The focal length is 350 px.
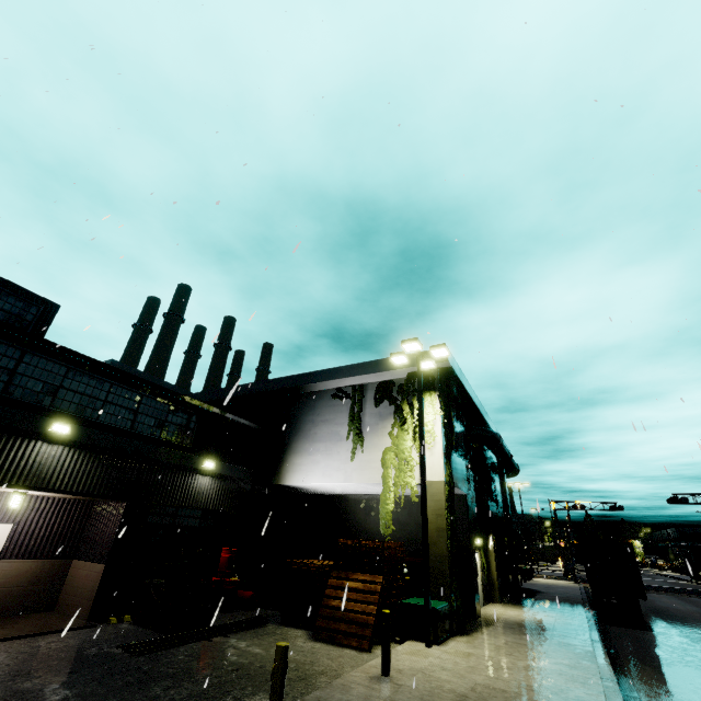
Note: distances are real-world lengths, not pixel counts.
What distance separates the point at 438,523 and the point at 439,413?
4304 mm

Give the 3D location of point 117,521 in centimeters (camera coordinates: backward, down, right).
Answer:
(-1216, 595, -807)

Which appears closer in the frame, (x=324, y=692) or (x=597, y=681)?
(x=324, y=692)

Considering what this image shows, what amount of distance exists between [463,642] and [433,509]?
4.00 metres

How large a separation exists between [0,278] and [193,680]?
47.6 feet

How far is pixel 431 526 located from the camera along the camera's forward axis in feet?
44.2

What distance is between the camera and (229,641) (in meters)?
10.2

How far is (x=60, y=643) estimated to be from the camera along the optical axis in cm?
903

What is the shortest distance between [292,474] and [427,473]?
732cm

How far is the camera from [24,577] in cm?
1123

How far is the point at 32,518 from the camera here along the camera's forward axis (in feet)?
38.2

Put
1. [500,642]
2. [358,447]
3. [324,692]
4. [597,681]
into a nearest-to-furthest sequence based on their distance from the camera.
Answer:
[324,692] < [597,681] < [500,642] < [358,447]

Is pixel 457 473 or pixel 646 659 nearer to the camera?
pixel 646 659

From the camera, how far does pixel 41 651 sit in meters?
8.42

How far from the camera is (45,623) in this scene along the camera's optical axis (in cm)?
1029

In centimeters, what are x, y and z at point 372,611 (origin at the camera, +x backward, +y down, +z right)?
(-1069, 797, 68)

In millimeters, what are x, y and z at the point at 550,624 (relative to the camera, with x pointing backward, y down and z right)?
(-14750, 11546, 8412)

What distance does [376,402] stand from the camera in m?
17.6

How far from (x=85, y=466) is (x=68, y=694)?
6688 millimetres

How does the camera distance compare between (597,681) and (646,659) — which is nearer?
(597,681)

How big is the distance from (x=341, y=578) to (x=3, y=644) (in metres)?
8.97

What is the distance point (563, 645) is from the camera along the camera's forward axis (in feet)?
38.1

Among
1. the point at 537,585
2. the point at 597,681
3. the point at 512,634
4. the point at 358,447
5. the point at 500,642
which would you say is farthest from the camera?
the point at 537,585
